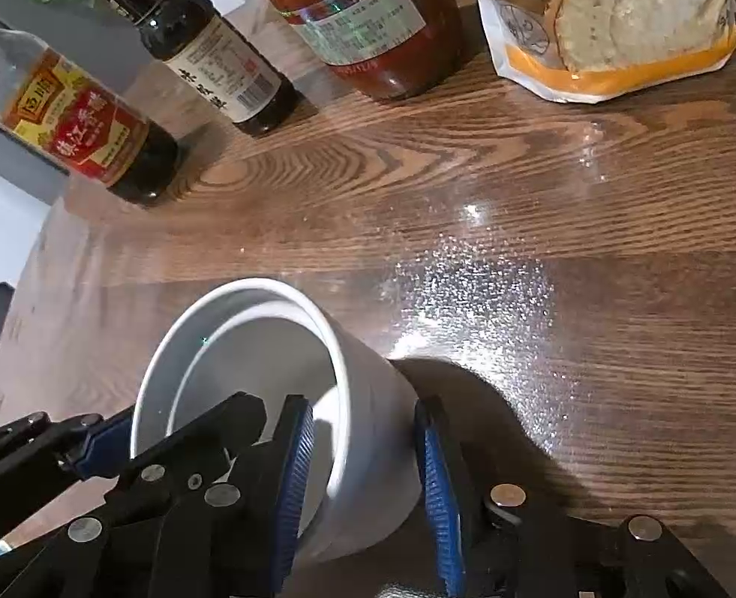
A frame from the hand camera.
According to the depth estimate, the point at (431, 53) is 189 millimeters from the camera.
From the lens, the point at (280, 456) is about 91 millimeters away.
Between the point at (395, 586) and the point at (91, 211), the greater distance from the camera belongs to the point at (91, 211).
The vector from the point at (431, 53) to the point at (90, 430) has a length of 205 millimeters.
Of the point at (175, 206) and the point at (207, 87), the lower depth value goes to the point at (207, 87).
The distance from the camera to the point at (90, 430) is 125 millimeters.
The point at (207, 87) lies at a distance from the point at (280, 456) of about 220 millimeters.
